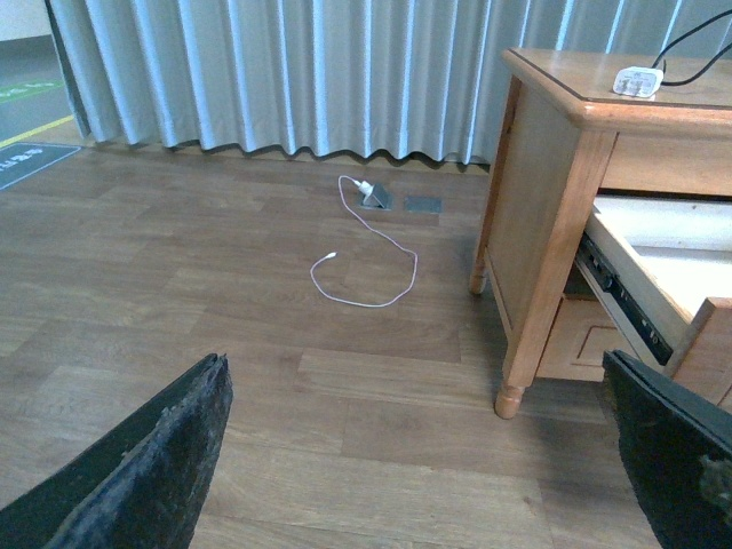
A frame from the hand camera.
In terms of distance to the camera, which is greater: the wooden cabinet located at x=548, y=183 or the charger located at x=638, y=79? The wooden cabinet.
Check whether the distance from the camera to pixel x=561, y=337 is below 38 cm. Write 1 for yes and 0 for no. 0
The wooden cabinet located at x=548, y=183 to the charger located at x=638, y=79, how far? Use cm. 14.5 cm.
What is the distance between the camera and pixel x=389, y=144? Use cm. 177.5 cm.
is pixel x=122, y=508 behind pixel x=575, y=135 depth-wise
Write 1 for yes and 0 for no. 0
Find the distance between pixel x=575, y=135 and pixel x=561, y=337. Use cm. 28.2 cm.
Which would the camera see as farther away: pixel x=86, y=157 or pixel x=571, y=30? Pixel x=86, y=157.
